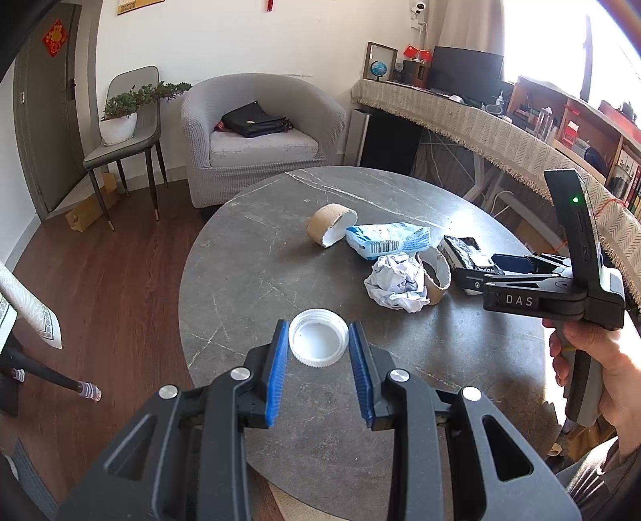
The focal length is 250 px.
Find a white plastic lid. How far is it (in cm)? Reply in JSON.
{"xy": [319, 345], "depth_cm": 12.1}
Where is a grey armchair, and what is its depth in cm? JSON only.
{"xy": [257, 136], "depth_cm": 100.9}
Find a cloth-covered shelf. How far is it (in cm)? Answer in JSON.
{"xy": [501, 128], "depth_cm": 61.2}
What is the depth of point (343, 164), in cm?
171.3
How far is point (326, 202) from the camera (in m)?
0.307
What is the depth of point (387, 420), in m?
0.064
